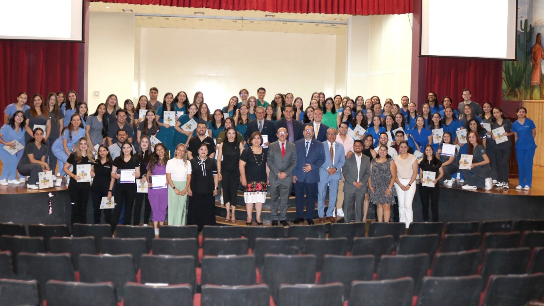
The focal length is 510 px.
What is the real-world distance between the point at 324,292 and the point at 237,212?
16.7 feet

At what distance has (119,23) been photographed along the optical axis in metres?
14.5

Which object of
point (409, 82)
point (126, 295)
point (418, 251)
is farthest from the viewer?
point (409, 82)

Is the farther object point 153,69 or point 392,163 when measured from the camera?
point 153,69

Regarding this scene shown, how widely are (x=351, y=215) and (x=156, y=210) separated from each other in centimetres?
303

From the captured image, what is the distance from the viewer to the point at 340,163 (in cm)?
803

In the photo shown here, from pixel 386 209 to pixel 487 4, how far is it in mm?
5576

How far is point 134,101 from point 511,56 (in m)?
10.1

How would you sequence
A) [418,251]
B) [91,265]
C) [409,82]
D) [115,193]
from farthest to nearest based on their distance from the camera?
[409,82] → [115,193] → [418,251] → [91,265]

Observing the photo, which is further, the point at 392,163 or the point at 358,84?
the point at 358,84

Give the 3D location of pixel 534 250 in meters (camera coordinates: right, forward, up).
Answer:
(2.32, 4.48, -0.86)

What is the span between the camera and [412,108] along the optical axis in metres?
9.48

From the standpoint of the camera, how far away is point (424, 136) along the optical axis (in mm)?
8984

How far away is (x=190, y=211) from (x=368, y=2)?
654 cm

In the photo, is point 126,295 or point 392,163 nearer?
point 126,295

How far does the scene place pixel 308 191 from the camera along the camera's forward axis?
7.96 metres

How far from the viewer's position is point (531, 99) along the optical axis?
13.0 meters

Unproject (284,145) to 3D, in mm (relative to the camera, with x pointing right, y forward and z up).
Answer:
(188, 7703, 121)

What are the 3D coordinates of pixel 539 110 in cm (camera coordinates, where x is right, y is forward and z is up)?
(674, 1278, 107)

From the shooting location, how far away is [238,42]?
16.0 metres

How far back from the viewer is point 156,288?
10.9ft

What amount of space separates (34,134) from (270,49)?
9417mm

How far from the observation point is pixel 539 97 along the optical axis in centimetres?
1289
